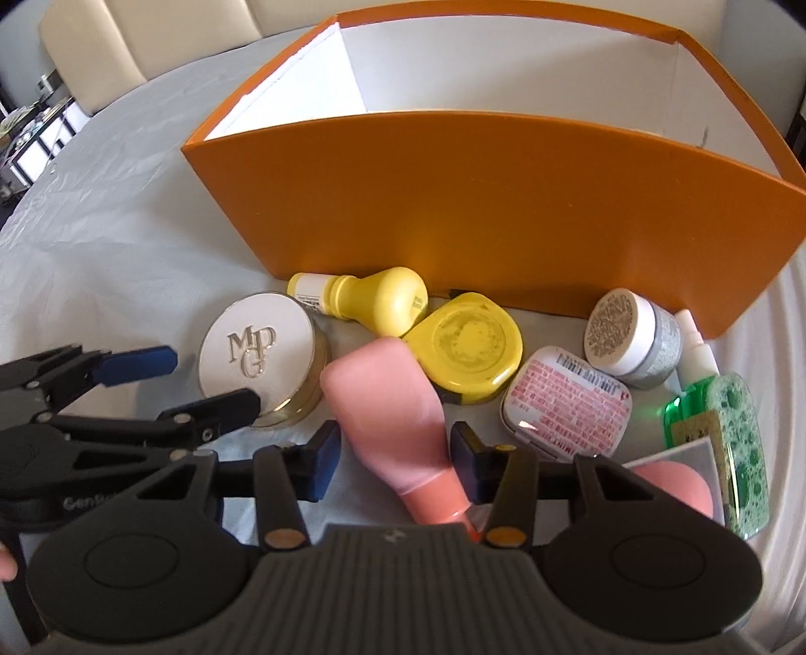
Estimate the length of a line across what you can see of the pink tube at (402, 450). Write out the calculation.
Real span: about 3.2 cm
Opposite edges: (368, 469), (446, 427)
Span in pixels = sqrt((446 - 368)^2 + (469 - 427)^2) = 89 px
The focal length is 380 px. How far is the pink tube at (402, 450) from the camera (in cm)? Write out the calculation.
Distance = focal length * real span / span in pixels = 380 * 3.2 / 89 = 13.7 cm
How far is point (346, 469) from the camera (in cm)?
17.8
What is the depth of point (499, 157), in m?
0.119
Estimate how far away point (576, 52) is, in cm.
21.6
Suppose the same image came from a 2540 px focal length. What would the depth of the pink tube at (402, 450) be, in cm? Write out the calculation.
Distance = focal length * real span / span in pixels = 2540 * 3.2 / 89 = 91.3 cm
